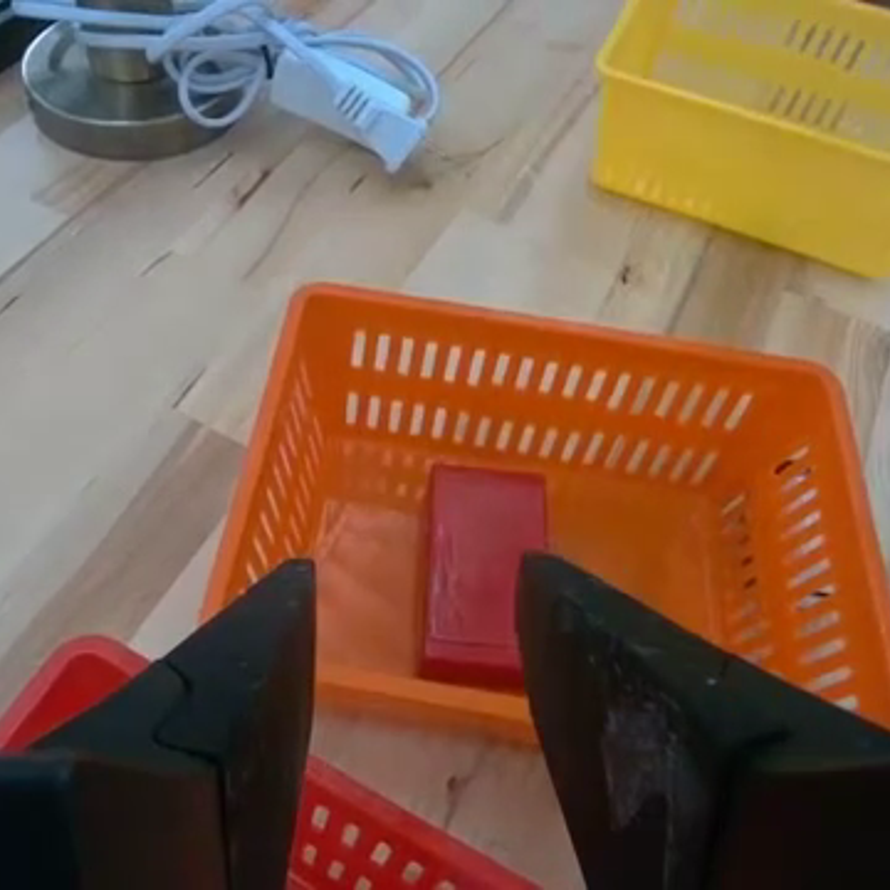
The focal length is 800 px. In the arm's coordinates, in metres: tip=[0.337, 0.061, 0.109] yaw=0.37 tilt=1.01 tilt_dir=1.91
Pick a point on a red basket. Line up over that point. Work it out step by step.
Red basket: pixel (364, 844)
Spot straight below the gripper: (369, 814)
Offset right in the picture: about -0.003 m
Offset up in the picture: about -0.017 m
Picture right, in the arm's axes = (cos(yaw), sin(yaw)) = (cos(0.37), sin(0.37)) = (0.932, 0.362)
Picture up, in the arm's axes = (-sin(yaw), cos(yaw)) = (-0.362, 0.932)
Move = offset right * picture right + offset up * picture up = -0.003 * (0.932, 0.362) + (-0.017) * (-0.362, 0.932) = (0.003, -0.017) m
Goal = tip + move = (0.337, 0.061) + (0.003, -0.017) = (0.340, 0.044) m
Length of the move = sqrt(0.003^2 + (-0.017)^2) = 0.017 m
Lined up before moving (within 0.02 m)? 0.017 < 0.02, so yes
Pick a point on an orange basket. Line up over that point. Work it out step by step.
Orange basket: pixel (683, 441)
Spot straight below the gripper: (369, 814)
Offset right in the picture: about 0.097 m
Offset up in the picture: about 0.103 m
Picture right, in the arm's axes = (cos(yaw), sin(yaw)) = (cos(0.37), sin(0.37)) = (0.932, 0.362)
Picture up, in the arm's axes = (-sin(yaw), cos(yaw)) = (-0.362, 0.932)
Move = offset right * picture right + offset up * picture up = 0.097 * (0.932, 0.362) + 0.103 * (-0.362, 0.932) = (0.053, 0.131) m
Goal = tip + move = (0.337, 0.061) + (0.053, 0.131) = (0.390, 0.192) m
Length of the move = sqrt(0.053^2 + 0.131^2) = 0.141 m
Lined up before moving (within 0.02 m)? 0.141 >= 0.02, so no
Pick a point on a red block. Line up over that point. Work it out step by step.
Red block: pixel (485, 505)
Spot straight below the gripper: (369, 814)
Offset right in the picture: about 0.033 m
Offset up in the picture: about 0.080 m
Picture right, in the arm's axes = (cos(yaw), sin(yaw)) = (cos(0.37), sin(0.37)) = (0.932, 0.362)
Picture up, in the arm's axes = (-sin(yaw), cos(yaw)) = (-0.362, 0.932)
Move = offset right * picture right + offset up * picture up = 0.033 * (0.932, 0.362) + 0.080 * (-0.362, 0.932) = (0.002, 0.087) m
Goal = tip + move = (0.337, 0.061) + (0.002, 0.087) = (0.339, 0.148) m
Length of the move = sqrt(0.002^2 + 0.087^2) = 0.087 m
Lined up before moving (within 0.02 m)? 0.087 >= 0.02, so no
